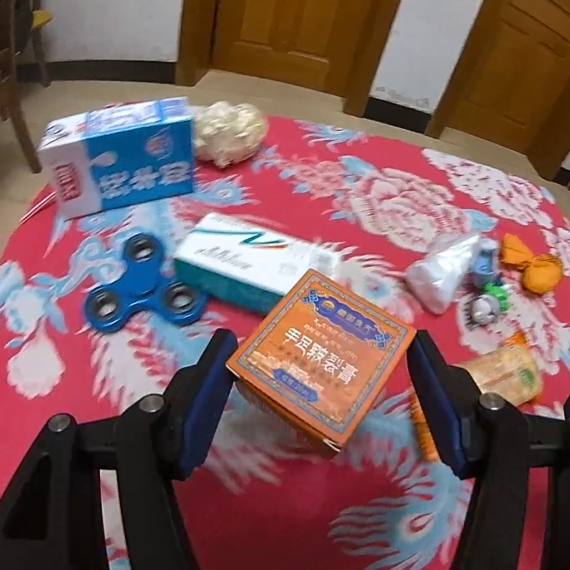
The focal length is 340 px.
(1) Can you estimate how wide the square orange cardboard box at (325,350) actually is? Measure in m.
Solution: 0.043m or so.
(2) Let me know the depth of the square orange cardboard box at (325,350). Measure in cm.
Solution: The depth is 10.4cm.
